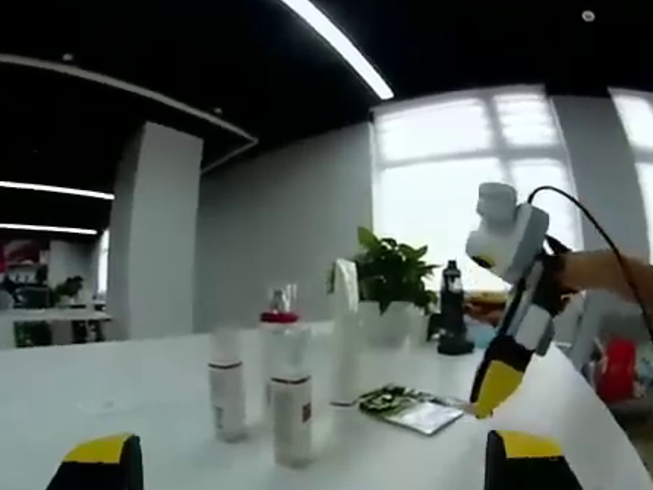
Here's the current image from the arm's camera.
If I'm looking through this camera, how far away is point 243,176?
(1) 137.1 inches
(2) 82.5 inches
(1) 137.1 inches
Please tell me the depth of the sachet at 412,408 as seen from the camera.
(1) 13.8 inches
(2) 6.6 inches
(1) 13.8 inches
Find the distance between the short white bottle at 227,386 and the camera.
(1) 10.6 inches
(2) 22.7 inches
(1) 10.6 inches
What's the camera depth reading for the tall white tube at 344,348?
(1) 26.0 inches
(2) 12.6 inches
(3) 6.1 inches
(2) 12.6 inches
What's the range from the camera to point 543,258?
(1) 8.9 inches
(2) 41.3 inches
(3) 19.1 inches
(1) 8.9 inches
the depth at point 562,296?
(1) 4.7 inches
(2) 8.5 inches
(2) 8.5 inches
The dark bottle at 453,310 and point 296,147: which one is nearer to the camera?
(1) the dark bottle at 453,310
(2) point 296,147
(1) the dark bottle at 453,310
